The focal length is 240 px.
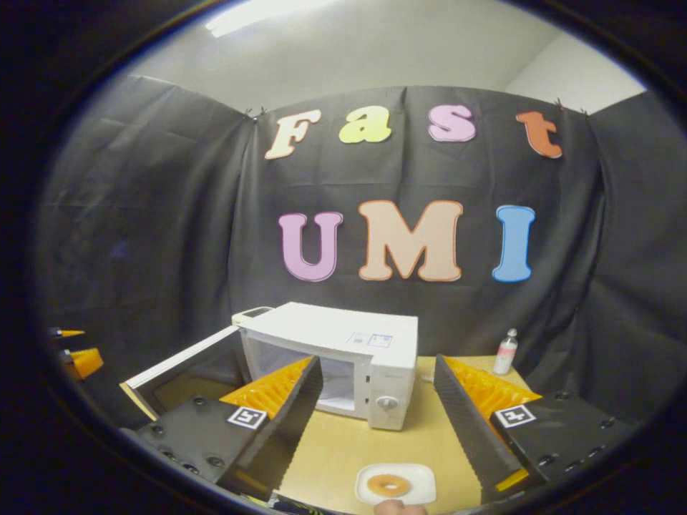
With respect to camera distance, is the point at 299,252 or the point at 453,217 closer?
the point at 453,217

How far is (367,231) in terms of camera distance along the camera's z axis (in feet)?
2.739

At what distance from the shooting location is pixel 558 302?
585 mm

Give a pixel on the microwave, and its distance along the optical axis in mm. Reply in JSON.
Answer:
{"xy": [351, 357], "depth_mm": 420}

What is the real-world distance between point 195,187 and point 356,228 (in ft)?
2.728

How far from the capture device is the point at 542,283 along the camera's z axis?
60.9 cm

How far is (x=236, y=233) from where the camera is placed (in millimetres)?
1085

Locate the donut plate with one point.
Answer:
(395, 484)

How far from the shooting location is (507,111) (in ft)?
1.966

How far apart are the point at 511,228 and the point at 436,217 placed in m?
0.287

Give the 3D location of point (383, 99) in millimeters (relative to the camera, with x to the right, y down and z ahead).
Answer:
(145, -830, 804)

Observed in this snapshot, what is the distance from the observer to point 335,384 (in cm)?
54.4

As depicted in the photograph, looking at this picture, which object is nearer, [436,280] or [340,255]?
[436,280]

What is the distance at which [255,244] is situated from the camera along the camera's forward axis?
3.388 ft

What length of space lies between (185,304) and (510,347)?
133.3 centimetres

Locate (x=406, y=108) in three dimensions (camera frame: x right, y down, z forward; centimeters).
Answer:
(23.9, -73.9, 76.7)

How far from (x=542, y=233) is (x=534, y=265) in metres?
0.145

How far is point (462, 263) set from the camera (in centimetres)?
72.8
